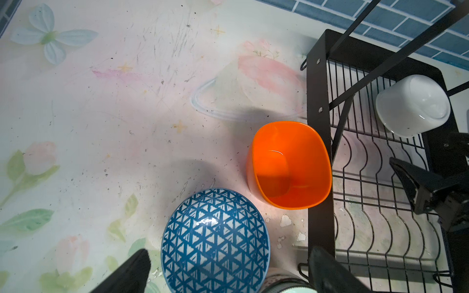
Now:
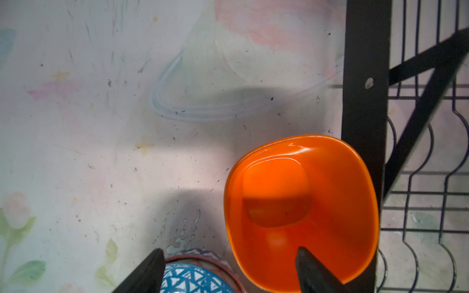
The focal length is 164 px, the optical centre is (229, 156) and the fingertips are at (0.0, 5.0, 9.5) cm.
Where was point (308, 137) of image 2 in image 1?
[289, 123]
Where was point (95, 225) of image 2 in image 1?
[121, 180]
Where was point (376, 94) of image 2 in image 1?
[324, 115]
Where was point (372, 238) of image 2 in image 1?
[329, 183]
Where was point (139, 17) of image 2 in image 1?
[191, 53]
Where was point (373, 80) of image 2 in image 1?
[322, 108]
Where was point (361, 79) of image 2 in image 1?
[316, 109]
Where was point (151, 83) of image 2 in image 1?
[192, 89]
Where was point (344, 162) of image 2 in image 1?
[310, 139]
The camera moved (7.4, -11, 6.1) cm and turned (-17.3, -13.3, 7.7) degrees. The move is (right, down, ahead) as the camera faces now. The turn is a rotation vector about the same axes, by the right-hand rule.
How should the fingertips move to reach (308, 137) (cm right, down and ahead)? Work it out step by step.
Same point in image 1: (289, 123)
Lens distortion: small
Corrected for the turn = (289, 123) rotated by (17.3, 13.3, -7.7) degrees = (339, 44)
Disparity in y = 44 − 137 = -93 px
Pixels from centre = 44 − 156 = -112 px
Depth = (focal length × move down − pixels from centre × move ahead) ÷ disparity = (164 × (-11) − (-112) × 6.1) ÷ (-93) = (-1804 − (-683.2)) ÷ (-93) = -1120.8 ÷ (-93) = 12.1 cm
Right of the camera = (x − centre x) × depth ÷ focal length = (308 − 229) × 12.1 ÷ 164 = 5.8 cm
Down from the camera = (y − centre y) × depth ÷ focal length = (137 − 156) × 12.1 ÷ 164 = -1.4 cm
Offset = (right, down, depth) − fingertips = (5.8, -1.4, 12.1) − (0.0, 5.0, 9.5) = (5.8, -6.4, 2.6) cm
Is that point where the fingertips would close? no
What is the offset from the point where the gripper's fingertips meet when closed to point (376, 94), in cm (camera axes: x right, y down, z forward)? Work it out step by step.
Same point in image 1: (324, 115)
Lens distortion: small
Corrected for the turn = (324, 115) rotated by (17.3, 13.3, -7.7) degrees = (395, 18)
Disparity in y = 18 − 94 = -76 px
Pixels from centre = 18 − 156 = -138 px
Depth = (focal length × move down − pixels from centre × move ahead) ÷ disparity = (164 × (-11) − (-138) × 6.1) ÷ (-76) = (-1804 − (-841.8)) ÷ (-76) = -962.2 ÷ (-76) = 12.7 cm
Right of the camera ≈ 11.4 cm
Down from the camera ≈ -4.5 cm
Offset = (right, down, depth) − fingertips = (11.4, -4.5, 12.7) − (0.0, 5.0, 9.5) = (11.4, -9.5, 3.2) cm
Is that point where the fingertips would close? no
